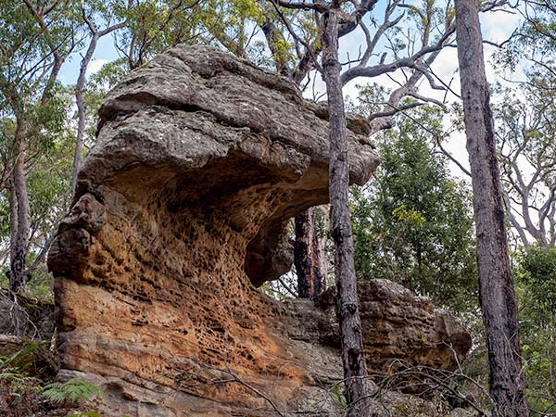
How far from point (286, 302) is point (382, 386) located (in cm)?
621

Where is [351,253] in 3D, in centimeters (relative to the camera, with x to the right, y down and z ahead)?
(106, 65, 923)

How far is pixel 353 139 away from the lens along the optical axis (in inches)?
499

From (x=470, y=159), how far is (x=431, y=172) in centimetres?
703

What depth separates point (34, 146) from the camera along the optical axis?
702 inches

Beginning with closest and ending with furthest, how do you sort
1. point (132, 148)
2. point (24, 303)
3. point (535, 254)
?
point (132, 148) < point (24, 303) < point (535, 254)

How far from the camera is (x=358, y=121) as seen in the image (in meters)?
13.3

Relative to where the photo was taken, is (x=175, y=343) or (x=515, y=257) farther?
(x=515, y=257)

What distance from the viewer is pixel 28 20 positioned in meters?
16.7

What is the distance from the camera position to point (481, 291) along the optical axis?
8.72m

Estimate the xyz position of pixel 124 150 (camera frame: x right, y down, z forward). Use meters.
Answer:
(-2.03, -0.77, 8.46)

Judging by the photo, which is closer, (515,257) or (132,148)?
(132,148)

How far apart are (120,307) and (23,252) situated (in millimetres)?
7561

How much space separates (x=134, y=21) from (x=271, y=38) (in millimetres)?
4600

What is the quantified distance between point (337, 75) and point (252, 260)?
14.8 ft

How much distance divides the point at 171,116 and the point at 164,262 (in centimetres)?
221

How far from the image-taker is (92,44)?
1999cm

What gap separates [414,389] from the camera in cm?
1204

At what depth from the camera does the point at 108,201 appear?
8.71m

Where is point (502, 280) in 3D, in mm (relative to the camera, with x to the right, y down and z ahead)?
(3020, 965, 8634)

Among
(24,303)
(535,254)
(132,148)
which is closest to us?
(132,148)

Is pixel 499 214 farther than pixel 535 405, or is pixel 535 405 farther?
pixel 535 405

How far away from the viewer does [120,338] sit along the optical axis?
821 centimetres
